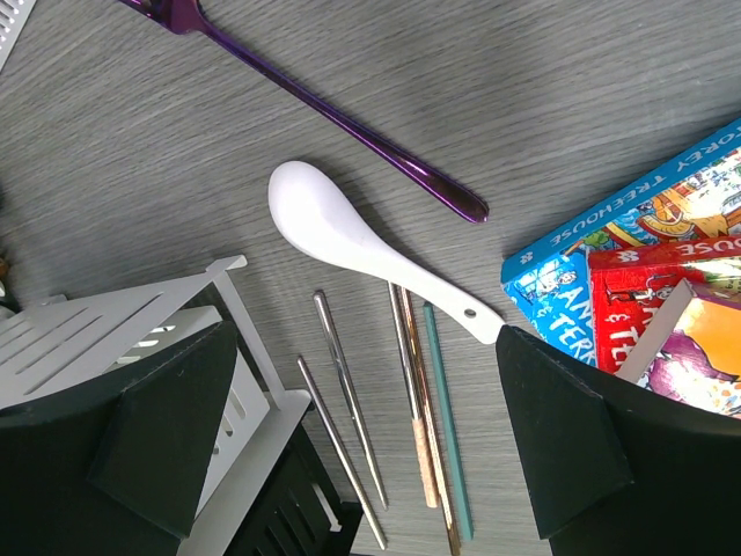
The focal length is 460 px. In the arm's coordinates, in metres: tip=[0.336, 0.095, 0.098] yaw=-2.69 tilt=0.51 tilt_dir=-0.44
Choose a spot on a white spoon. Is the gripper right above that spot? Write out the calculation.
White spoon: pixel (313, 213)
Spot straight below the gripper: (423, 238)
Offset right in the image ≈ -0.048 m
Offset up in the image ≈ 0.013 m
Image right, in the arm's axes = (cos(yaw), sin(yaw)) = (cos(-2.69), sin(-2.69)) = (-0.900, -0.436)
Image up, in the arm's axes = (-sin(yaw), cos(yaw)) = (0.436, -0.900)
Move = offset right × image right + offset up × image up = -0.048 × (-0.900, -0.436) + 0.013 × (0.436, -0.900) = (0.049, 0.009) m
Goal = tip + move = (0.336, 0.095) + (0.049, 0.009) = (0.385, 0.104) m
Distance to move = √(0.049² + 0.009²) = 0.050 m
Lined up (within 0.02 m)? 0.050 ≥ 0.02, so no
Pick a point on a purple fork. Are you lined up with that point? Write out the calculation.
Purple fork: pixel (181, 23)
Spot straight below the gripper: (423, 238)
Offset right in the image ≈ -0.114 m
Offset up in the image ≈ 0.091 m
Image right, in the arm's axes = (cos(yaw), sin(yaw)) = (cos(-2.69), sin(-2.69)) = (-0.900, -0.436)
Image up, in the arm's axes = (-sin(yaw), cos(yaw)) = (0.436, -0.900)
Move = offset right × image right + offset up × image up = -0.114 × (-0.900, -0.436) + 0.091 × (0.436, -0.900) = (0.142, -0.032) m
Goal = tip + move = (0.336, 0.095) + (0.142, -0.032) = (0.478, 0.063) m
Distance to move = √(0.142² + (-0.032)²) = 0.146 m
Lined up (within 0.02 m)? 0.146 ≥ 0.02, so no
